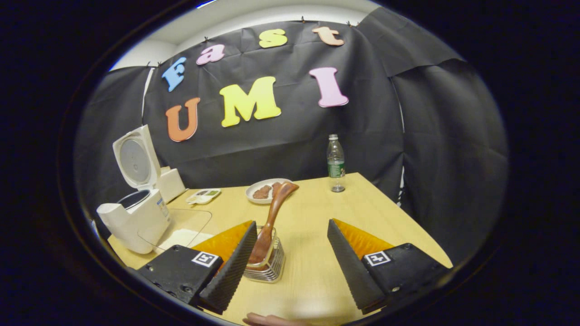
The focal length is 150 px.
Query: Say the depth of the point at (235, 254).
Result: 0.081 metres.
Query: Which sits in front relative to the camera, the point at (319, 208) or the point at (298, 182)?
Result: The point at (319, 208).
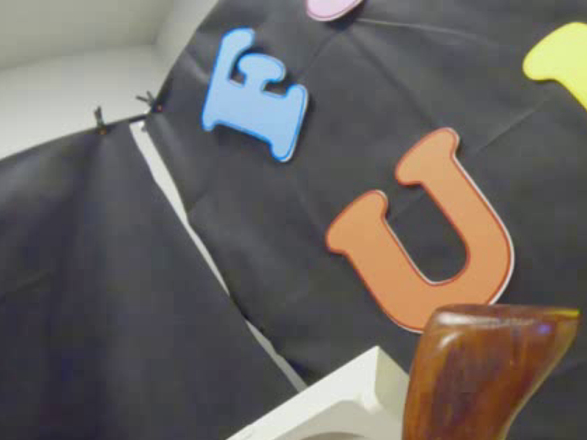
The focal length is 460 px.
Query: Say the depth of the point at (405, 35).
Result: 0.652 metres.
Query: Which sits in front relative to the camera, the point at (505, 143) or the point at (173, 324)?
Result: The point at (505, 143).
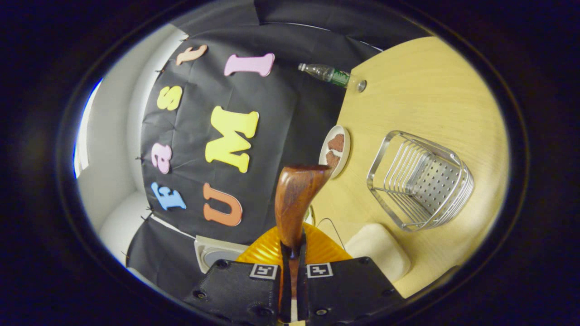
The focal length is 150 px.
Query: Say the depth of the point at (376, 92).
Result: 0.315 metres.
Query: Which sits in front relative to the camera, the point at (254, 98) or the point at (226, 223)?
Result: The point at (254, 98).
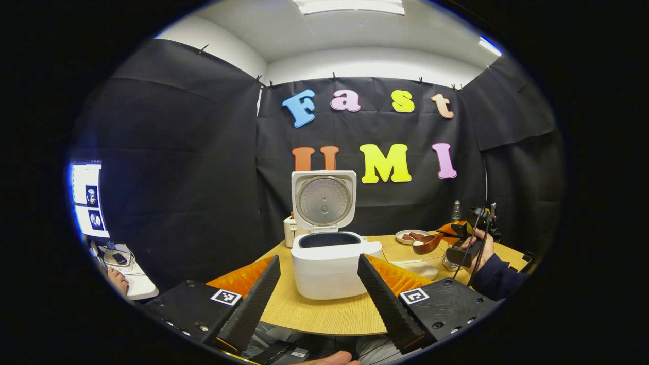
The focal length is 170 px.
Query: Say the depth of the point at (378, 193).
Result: 0.961 metres.
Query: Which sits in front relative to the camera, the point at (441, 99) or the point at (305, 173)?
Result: The point at (305, 173).
